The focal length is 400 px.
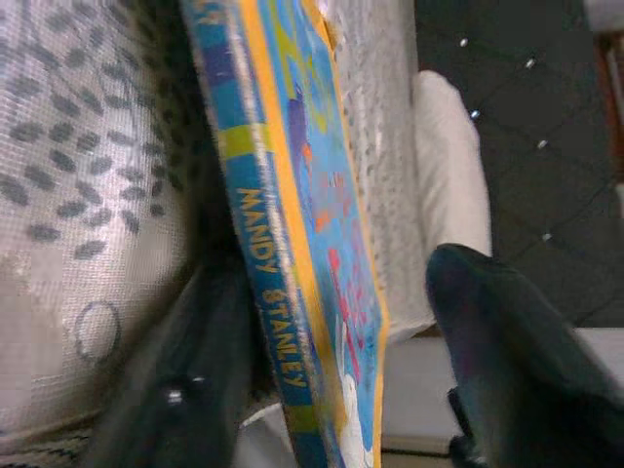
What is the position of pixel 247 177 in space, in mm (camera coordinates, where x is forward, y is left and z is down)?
(71, 12, -10)

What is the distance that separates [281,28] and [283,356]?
0.258 ft

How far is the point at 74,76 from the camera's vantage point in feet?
0.221

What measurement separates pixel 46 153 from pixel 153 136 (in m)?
0.022

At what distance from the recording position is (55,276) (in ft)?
0.205

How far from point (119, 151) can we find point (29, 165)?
1.6cm

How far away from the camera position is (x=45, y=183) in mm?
63

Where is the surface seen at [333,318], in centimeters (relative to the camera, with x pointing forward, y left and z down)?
(10.5, -0.5, 2.2)

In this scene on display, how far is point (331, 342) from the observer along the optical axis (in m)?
0.097

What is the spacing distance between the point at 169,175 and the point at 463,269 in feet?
0.213

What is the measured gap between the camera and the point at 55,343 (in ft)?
0.201

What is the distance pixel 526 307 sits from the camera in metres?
0.068

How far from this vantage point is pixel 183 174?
8.7 centimetres

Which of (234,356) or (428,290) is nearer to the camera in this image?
(234,356)

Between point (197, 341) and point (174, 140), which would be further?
point (174, 140)

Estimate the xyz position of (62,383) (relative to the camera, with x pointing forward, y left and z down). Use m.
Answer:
(0.062, 0.040, 0.023)

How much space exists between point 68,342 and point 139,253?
19 millimetres

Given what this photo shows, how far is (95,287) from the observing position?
0.068 m

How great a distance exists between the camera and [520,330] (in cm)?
6.6
